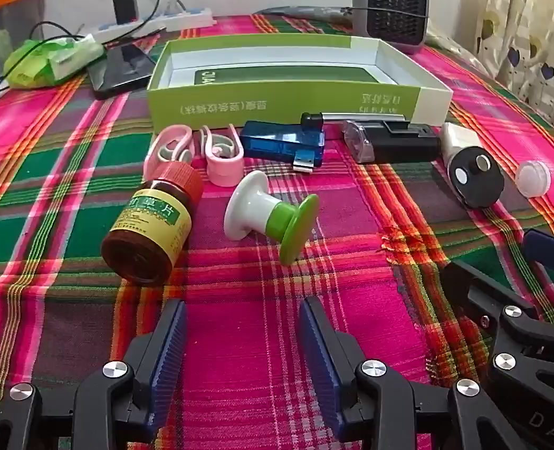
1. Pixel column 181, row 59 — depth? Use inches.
12.0 in
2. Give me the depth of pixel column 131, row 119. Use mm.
235 mm
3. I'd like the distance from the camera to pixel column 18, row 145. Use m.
0.214 m
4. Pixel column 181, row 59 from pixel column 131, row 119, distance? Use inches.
4.6 in
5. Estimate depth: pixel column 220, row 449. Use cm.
8.9 cm
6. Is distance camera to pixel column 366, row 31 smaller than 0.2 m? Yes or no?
no
